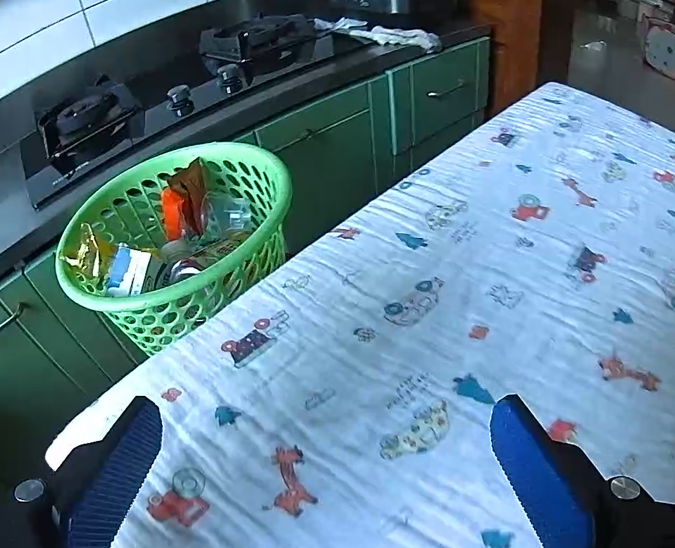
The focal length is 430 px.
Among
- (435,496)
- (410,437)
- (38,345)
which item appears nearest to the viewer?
(435,496)

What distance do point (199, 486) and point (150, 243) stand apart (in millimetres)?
399

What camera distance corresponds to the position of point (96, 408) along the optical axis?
0.282 m

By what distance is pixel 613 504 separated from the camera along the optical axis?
0.062 m

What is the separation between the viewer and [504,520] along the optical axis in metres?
0.205

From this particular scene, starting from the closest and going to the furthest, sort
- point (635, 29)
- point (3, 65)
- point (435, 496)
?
1. point (435, 496)
2. point (3, 65)
3. point (635, 29)

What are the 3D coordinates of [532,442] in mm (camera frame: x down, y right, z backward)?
(38, 45, -87)

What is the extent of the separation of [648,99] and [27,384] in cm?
350.1

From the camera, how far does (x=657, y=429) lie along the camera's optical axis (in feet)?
0.723

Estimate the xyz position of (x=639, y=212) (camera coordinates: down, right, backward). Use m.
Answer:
(-0.064, 0.310, -0.364)

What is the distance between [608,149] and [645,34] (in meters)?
3.691

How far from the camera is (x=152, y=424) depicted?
10.3 cm

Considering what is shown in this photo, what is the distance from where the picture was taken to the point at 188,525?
0.726ft

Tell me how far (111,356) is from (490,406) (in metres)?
0.692

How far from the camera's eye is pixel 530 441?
89mm

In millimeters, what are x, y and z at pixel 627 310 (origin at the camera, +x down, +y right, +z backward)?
(28, 231, -289)

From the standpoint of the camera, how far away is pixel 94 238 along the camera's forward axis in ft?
1.257

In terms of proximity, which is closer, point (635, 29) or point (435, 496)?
point (435, 496)

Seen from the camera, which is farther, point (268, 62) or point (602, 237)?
point (268, 62)

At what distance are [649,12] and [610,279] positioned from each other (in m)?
5.299

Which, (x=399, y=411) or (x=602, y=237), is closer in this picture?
(x=399, y=411)

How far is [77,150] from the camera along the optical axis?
66.2 centimetres

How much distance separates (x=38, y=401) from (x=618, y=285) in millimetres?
878
